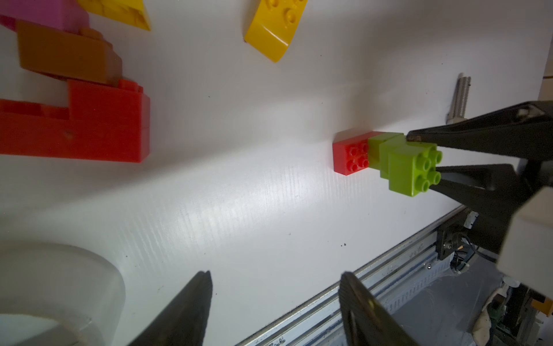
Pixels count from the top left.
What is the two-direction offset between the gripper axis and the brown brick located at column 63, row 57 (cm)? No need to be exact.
left 10 centimetres; up 9 centimetres
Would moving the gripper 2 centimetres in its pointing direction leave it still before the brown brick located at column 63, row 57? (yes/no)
yes
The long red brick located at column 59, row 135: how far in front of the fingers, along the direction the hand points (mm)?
35 millimetres
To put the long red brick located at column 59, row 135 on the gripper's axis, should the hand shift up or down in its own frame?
up
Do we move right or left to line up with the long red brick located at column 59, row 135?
left
